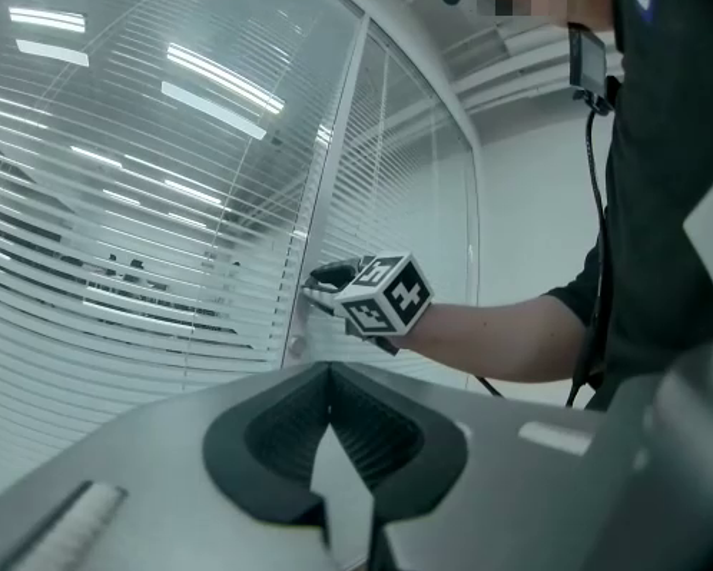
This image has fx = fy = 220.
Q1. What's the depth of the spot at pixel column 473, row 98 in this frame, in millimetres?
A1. 987 millimetres

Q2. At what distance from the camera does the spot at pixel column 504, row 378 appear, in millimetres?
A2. 227 millimetres

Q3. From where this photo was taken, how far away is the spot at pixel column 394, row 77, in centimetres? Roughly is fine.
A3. 60 centimetres

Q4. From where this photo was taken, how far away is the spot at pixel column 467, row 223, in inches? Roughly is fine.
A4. 38 inches

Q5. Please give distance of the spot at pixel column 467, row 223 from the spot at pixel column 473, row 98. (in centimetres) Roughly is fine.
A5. 88 centimetres

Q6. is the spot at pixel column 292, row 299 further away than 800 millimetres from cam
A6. nope

